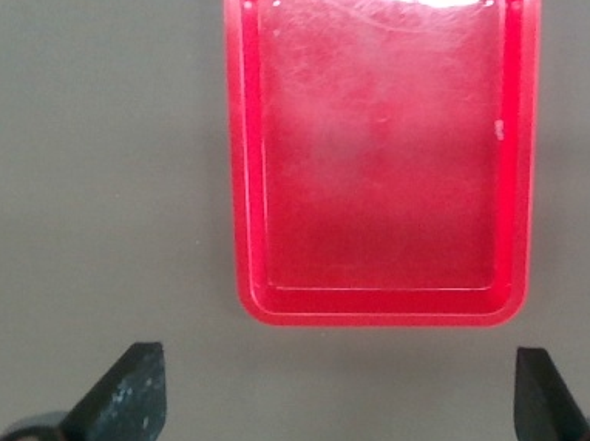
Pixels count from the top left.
Quick one: lateral offset from the jaws to the shallow glossy red plastic tray at pixel x=383, y=67?
Answer:
0.5 inches right to line up with the shallow glossy red plastic tray at pixel x=383, y=67.
From the fingertips, how far forward (along the gripper axis) is the shallow glossy red plastic tray at pixel x=383, y=67?
Answer:
About 15.2 inches.
camera image wise should i go up or down to be aiming at the shallow glossy red plastic tray at pixel x=383, y=67
Answer:
Go up.
